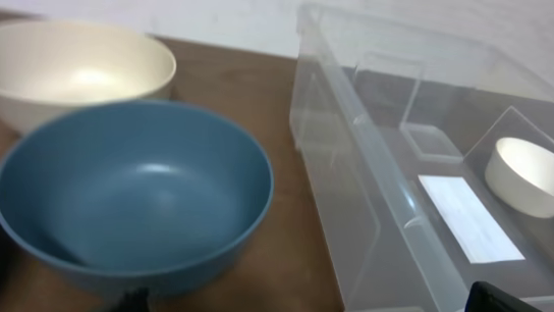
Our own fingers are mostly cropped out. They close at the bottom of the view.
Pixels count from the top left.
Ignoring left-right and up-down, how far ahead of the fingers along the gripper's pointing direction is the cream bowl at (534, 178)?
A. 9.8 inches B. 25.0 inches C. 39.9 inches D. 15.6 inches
A. 9.8 inches
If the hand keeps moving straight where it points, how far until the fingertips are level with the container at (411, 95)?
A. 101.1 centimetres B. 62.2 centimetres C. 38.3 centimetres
C. 38.3 centimetres
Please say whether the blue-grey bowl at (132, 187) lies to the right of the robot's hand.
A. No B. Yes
A. No
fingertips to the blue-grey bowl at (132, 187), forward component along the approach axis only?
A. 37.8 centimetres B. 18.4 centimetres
B. 18.4 centimetres
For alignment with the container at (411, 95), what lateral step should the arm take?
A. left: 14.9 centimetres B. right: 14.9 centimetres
B. right: 14.9 centimetres
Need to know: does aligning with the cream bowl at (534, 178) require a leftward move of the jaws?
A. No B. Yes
A. No
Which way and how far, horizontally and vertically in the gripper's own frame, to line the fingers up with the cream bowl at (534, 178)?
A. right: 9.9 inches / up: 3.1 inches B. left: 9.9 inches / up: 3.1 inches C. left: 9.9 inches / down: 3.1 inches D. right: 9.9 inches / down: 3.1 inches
D. right: 9.9 inches / down: 3.1 inches
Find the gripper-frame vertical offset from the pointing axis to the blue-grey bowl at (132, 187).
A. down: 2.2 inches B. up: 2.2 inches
A. down: 2.2 inches
